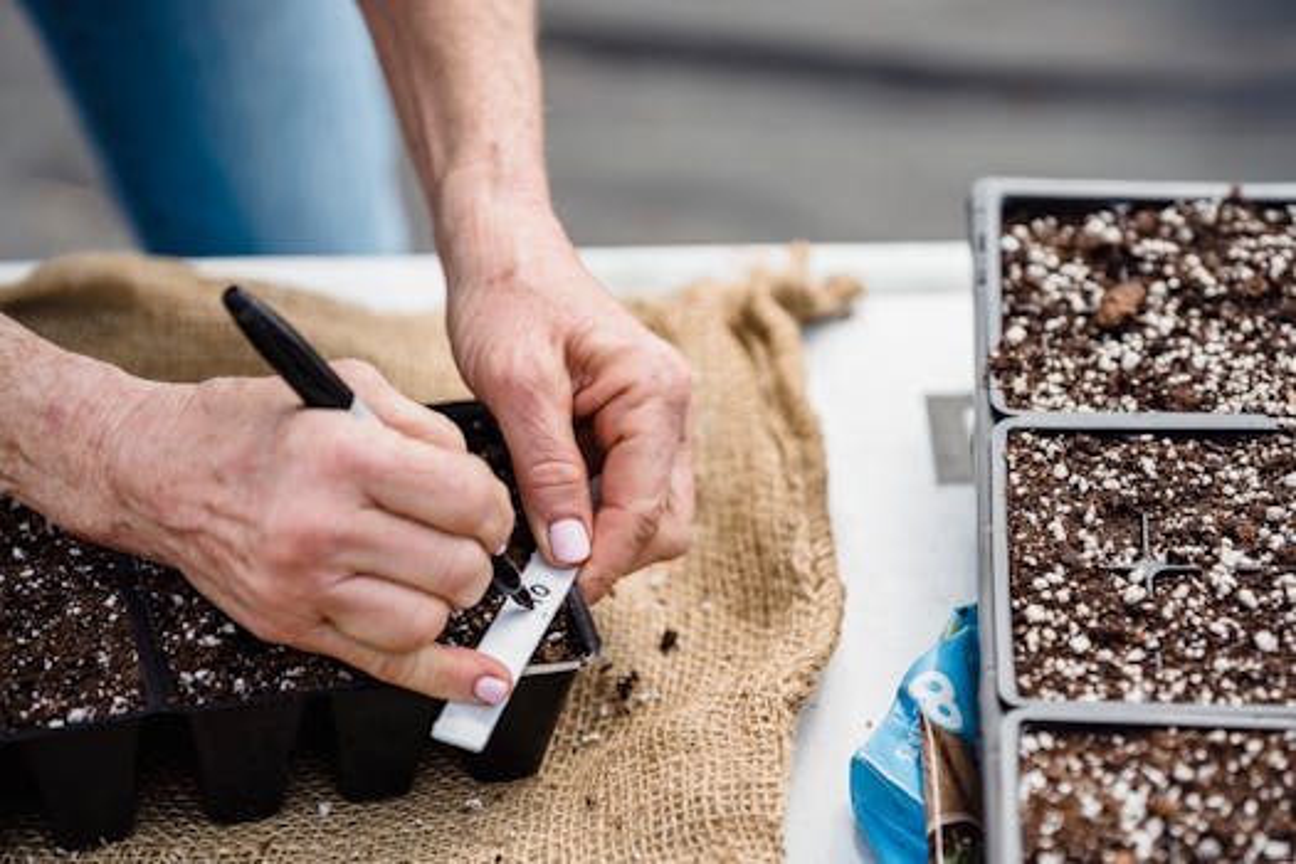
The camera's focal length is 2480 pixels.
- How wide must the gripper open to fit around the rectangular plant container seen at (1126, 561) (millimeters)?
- 101 mm.
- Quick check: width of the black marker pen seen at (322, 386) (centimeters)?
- 1.3 cm.
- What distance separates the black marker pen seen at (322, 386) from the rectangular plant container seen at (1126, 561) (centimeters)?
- 26.7 cm.
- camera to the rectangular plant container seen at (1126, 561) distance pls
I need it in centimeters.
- 80.9 cm.
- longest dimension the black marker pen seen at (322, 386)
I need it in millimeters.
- 131 mm.
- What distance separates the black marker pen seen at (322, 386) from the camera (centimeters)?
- 75.4 cm.
